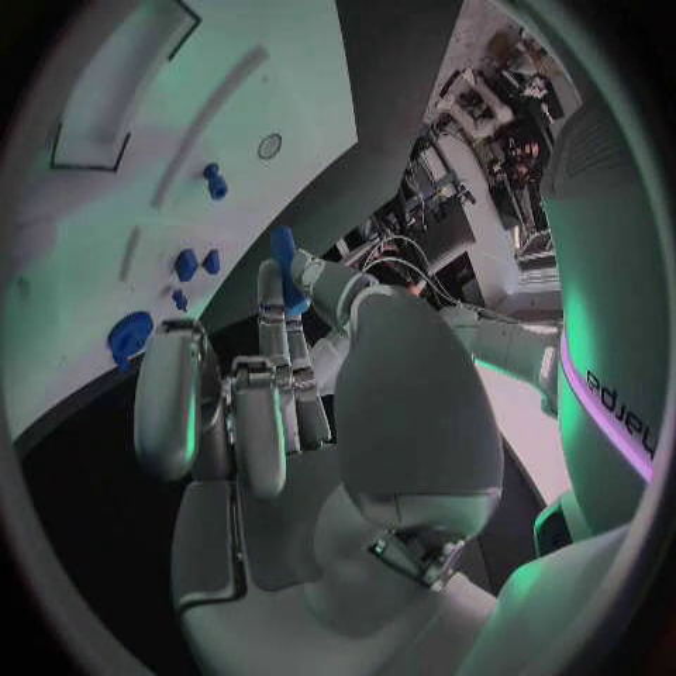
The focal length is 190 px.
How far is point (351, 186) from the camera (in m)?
0.303
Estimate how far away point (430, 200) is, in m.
1.194
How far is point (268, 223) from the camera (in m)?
0.232
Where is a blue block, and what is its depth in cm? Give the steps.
Pixel: (186, 264)
Edge pixels: (186, 249), (186, 280)
Size in the image = 280 - 249 = 31 px
True size ≈ 2.4 cm
Distance = focal length · true size / size in the image = 190 · 2.4 / 31 = 14.7 cm
